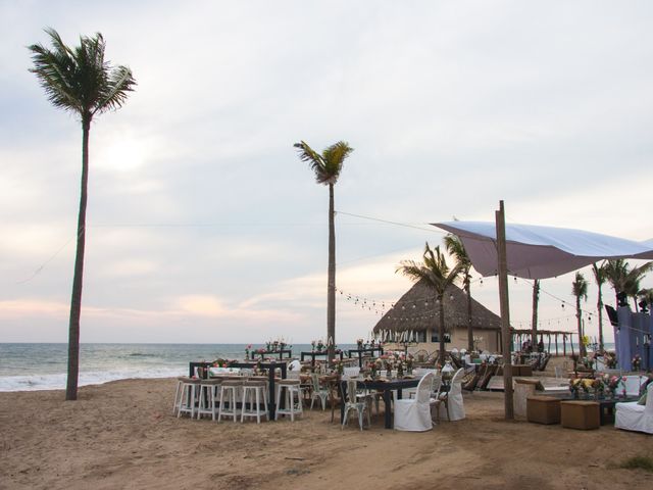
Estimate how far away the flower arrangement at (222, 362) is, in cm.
1085.2
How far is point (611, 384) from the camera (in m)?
8.906
